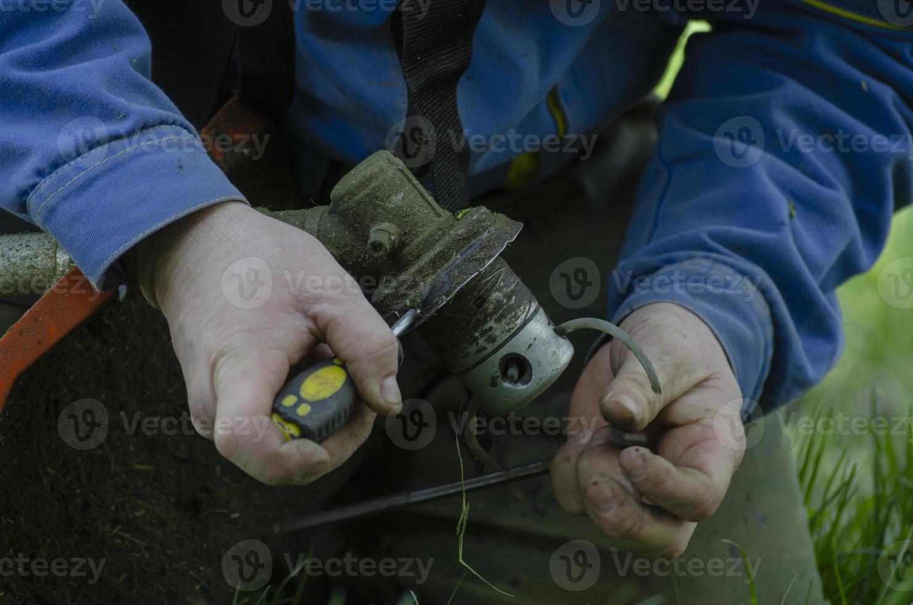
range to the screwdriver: 637 mm
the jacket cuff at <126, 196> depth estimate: 681 mm
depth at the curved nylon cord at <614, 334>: 759 mm
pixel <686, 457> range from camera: 774 mm
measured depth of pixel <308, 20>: 852 mm
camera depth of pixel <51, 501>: 834 mm
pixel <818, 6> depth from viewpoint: 936 mm
